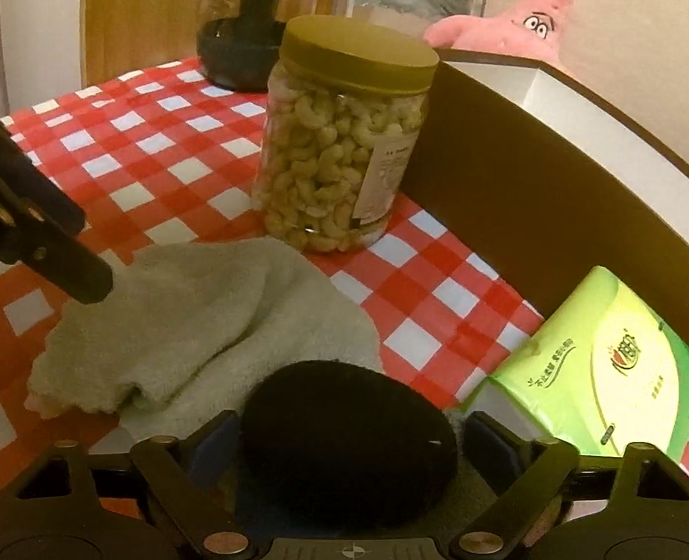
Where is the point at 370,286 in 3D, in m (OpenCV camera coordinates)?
(0.017, 0.004, 0.284)

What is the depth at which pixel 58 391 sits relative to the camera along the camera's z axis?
0.15 meters

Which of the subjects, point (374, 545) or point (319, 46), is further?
point (319, 46)

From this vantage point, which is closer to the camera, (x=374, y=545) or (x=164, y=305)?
(x=374, y=545)

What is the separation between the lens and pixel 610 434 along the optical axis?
0.454ft

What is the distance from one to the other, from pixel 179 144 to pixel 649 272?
37.3cm

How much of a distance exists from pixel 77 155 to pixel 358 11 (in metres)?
0.40

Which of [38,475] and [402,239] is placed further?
[402,239]

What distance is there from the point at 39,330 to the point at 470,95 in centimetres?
31.1

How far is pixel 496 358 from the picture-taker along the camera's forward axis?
0.26 meters

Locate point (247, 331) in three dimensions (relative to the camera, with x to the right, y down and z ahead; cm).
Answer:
(-4.3, 2.2, 18.8)

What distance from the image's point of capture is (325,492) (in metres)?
0.12

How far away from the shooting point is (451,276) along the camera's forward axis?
0.31 meters

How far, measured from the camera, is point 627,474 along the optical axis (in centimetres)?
7.2

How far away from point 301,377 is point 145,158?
269 millimetres

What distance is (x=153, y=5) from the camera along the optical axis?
0.40 m

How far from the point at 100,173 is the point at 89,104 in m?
0.14

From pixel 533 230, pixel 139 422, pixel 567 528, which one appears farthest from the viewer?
pixel 533 230

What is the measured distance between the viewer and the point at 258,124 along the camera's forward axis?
1.303 ft

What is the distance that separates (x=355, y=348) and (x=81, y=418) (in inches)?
5.48

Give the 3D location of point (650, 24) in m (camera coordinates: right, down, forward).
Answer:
(0.408, -0.358, 0.402)

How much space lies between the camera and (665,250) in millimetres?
206

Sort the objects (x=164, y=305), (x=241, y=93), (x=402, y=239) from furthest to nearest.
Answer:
(x=241, y=93), (x=402, y=239), (x=164, y=305)
